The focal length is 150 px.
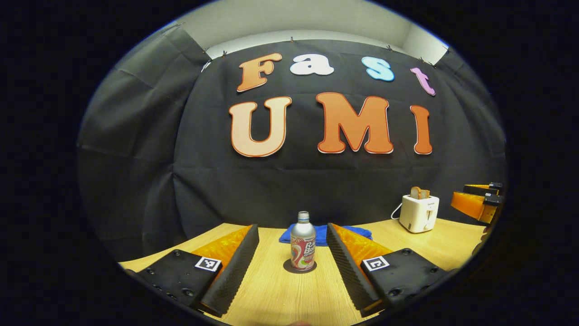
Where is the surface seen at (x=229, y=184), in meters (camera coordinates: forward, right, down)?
(0.653, -0.289, 0.110)

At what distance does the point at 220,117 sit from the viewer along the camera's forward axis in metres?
0.689

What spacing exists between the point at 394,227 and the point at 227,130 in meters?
0.993

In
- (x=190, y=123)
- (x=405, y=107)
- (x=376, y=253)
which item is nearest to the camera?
(x=376, y=253)

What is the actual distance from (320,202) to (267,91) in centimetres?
69.6

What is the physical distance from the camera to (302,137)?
2.082 ft

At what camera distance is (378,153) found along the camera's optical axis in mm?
603

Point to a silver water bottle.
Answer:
[302, 246]

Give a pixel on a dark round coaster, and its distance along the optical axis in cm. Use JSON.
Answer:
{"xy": [289, 267], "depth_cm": 30.7}

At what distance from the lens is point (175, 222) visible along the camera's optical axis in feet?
1.719

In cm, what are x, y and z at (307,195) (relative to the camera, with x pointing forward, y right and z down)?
(63.8, 8.2, 15.9)

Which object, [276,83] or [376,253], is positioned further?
[276,83]

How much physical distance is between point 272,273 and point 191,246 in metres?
0.317

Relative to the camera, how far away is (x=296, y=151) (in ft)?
2.086

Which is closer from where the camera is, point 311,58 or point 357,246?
point 357,246

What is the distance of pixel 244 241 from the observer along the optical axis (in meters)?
0.107

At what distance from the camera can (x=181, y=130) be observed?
2.191 ft

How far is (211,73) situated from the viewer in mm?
749

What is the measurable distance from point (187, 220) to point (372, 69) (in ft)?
5.023
